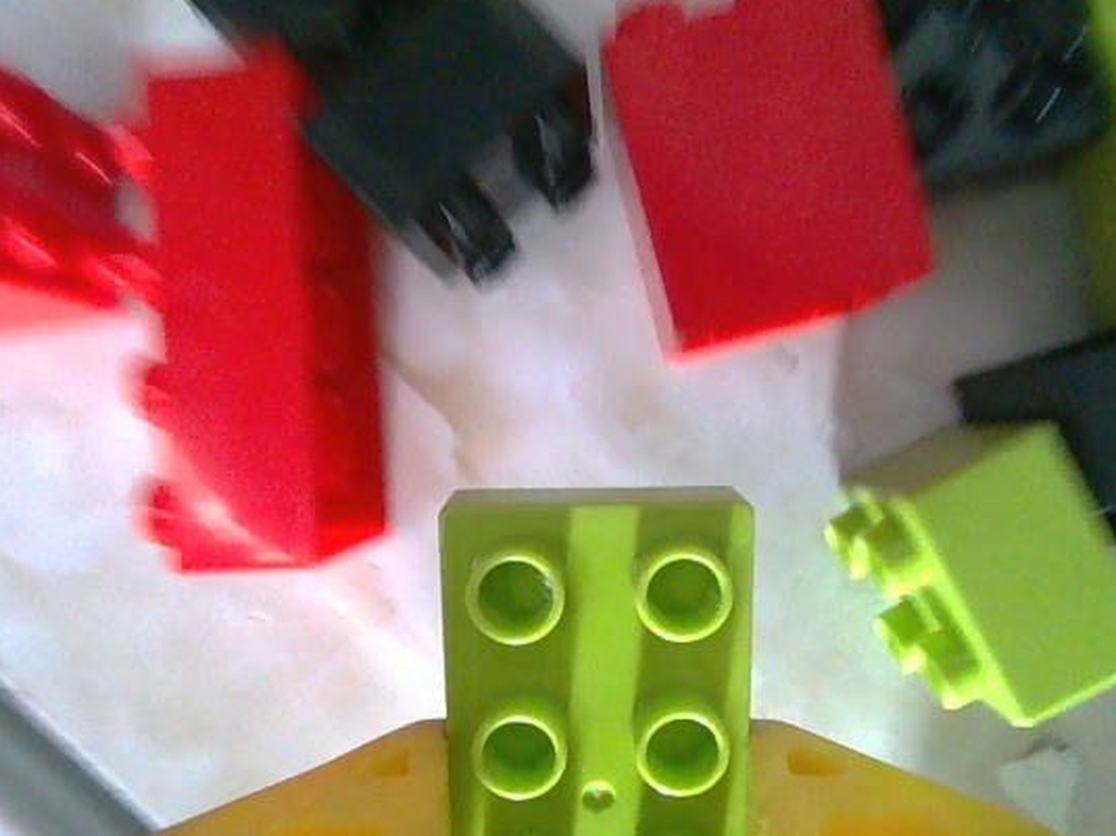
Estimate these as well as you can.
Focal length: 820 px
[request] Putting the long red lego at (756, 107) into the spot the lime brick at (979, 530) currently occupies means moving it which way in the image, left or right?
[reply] right
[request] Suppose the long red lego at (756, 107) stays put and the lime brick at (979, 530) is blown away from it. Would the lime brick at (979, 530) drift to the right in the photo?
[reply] yes
